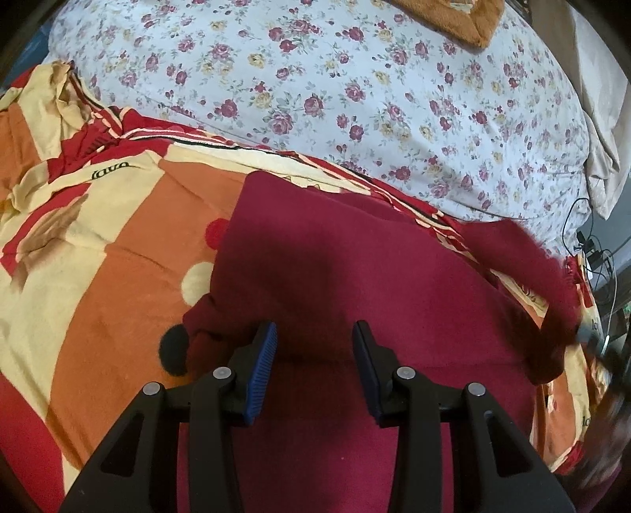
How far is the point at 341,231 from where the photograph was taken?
0.562 feet

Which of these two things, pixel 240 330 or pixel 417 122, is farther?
pixel 417 122

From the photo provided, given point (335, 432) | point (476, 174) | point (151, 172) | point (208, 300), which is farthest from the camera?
point (476, 174)

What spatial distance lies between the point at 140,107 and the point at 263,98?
193mm

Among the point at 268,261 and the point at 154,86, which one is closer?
the point at 268,261

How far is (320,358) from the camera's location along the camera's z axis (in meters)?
0.13

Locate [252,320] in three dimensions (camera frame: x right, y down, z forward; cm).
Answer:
(-3.3, 3.0, 12.4)

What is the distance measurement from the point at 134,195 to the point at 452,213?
0.45 metres

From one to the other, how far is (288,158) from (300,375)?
0.26 metres

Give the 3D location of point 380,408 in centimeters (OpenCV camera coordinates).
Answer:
(2.1, 4.6, 6.6)

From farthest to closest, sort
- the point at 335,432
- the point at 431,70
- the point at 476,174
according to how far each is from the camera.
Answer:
1. the point at 476,174
2. the point at 431,70
3. the point at 335,432

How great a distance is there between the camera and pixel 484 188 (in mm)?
328

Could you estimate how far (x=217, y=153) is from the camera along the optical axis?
0.844 ft

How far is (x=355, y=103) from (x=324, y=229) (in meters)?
0.22

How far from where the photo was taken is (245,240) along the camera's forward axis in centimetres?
15.5

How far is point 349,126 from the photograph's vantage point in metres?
0.28

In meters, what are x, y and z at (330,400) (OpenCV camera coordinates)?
(0.008, 0.073, 0.116)

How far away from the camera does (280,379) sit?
0.12m

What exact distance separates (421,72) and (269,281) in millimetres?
384

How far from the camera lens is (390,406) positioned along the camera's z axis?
0.217 feet

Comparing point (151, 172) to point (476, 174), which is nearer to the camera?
point (151, 172)

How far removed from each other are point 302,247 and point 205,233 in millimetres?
85

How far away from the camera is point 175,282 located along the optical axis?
5.76 inches
